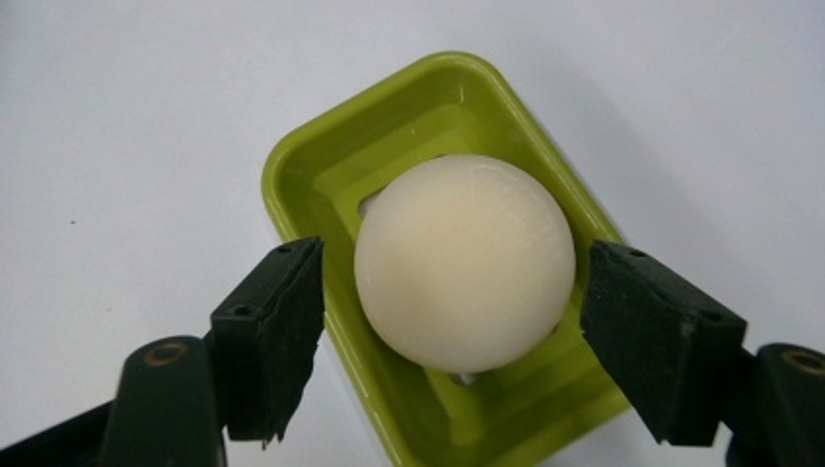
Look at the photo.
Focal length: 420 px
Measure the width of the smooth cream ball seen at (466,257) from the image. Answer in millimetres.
65 mm
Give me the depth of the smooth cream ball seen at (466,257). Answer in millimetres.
120 mm
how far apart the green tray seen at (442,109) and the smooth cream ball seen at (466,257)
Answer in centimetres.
7.0 cm
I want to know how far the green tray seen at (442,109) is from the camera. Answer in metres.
0.164 m
